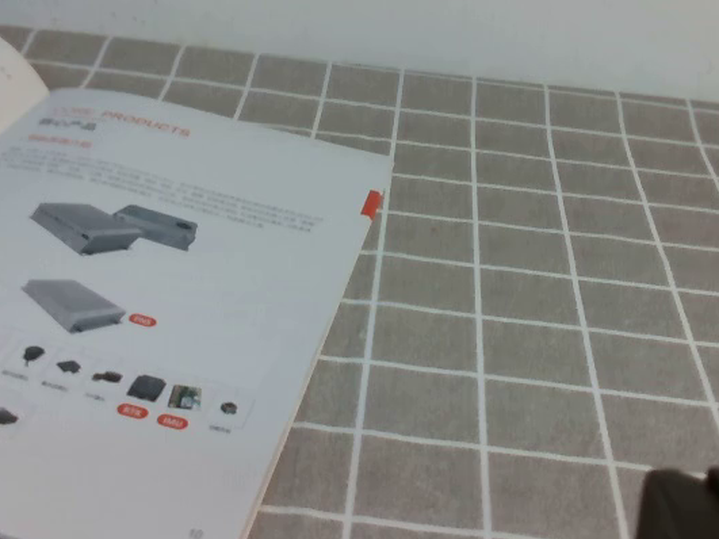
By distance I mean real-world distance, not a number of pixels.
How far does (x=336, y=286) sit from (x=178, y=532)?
145 mm

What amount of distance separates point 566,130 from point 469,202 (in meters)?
0.116

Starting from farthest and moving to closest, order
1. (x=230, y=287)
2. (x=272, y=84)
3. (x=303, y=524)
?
(x=272, y=84) > (x=230, y=287) > (x=303, y=524)

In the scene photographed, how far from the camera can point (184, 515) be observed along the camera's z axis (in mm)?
276

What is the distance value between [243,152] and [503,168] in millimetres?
151

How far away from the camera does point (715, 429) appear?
33.3 cm

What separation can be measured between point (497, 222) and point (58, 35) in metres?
0.328

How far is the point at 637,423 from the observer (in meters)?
0.332

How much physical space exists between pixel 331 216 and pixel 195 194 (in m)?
0.071

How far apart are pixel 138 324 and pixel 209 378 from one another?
0.044 meters

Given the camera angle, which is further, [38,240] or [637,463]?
[38,240]

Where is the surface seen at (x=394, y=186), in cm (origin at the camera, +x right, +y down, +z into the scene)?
(2.0, -4.6, 45.7)

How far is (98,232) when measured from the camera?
391 mm

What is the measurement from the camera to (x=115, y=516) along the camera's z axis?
273 millimetres

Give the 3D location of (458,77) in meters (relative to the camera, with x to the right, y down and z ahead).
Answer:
(0.068, -0.131, 0.570)

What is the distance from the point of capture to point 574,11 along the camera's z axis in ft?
1.762

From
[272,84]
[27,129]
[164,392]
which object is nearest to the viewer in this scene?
[164,392]

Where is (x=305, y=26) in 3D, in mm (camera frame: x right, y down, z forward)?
(-36, -161, 557)

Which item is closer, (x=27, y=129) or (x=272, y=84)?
(x=27, y=129)

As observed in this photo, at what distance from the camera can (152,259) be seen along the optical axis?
1.260 feet

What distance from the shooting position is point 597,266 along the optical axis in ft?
1.363

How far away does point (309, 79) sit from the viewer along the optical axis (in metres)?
0.549

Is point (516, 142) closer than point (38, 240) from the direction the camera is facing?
No
